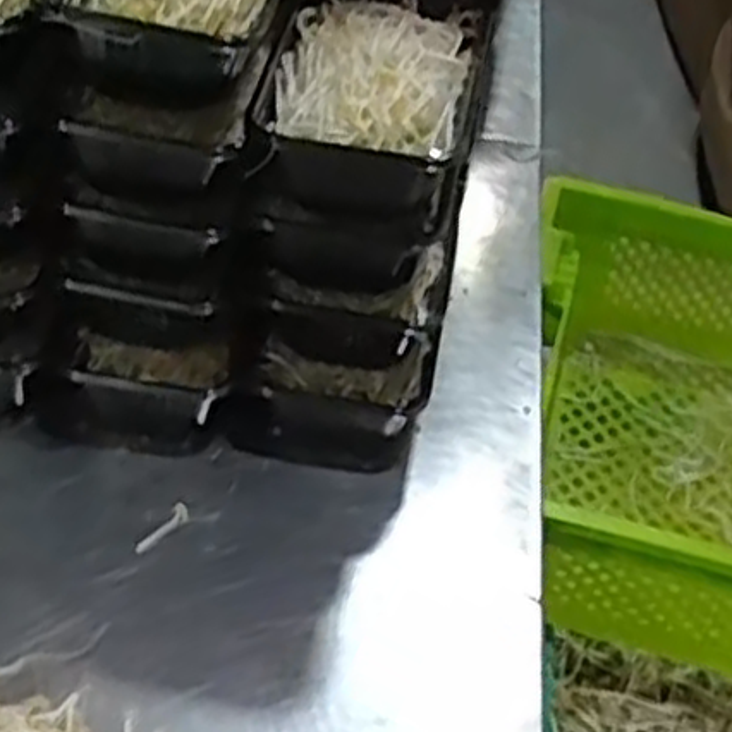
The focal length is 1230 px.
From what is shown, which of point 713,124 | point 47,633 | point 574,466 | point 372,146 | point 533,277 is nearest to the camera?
point 372,146

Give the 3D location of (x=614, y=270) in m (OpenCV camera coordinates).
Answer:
(0.249, -0.096, 1.235)

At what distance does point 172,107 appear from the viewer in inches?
26.61

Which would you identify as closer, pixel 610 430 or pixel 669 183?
pixel 610 430

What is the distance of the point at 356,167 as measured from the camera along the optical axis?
673 mm

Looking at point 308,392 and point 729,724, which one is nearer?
point 308,392

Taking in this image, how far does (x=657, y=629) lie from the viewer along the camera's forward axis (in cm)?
101.6

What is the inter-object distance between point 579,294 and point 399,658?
2.013ft

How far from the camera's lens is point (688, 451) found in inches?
46.57

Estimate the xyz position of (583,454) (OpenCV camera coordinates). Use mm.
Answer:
(207, 84, 1182)

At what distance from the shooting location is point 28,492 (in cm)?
80.2

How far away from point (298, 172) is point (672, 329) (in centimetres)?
68.3

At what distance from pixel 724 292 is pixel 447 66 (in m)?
0.608

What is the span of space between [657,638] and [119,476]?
47.3cm

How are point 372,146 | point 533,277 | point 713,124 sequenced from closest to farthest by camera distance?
1. point 372,146
2. point 533,277
3. point 713,124

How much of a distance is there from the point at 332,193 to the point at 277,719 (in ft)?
0.988

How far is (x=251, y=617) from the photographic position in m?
0.759

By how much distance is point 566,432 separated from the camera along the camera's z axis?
1.193m

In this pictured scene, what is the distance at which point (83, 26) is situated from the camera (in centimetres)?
60.7

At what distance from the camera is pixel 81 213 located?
2.354 feet

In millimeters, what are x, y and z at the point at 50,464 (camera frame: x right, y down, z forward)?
(-211, 66, 819)

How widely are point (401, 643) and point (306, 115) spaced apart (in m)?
0.320

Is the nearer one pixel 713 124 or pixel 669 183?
pixel 713 124
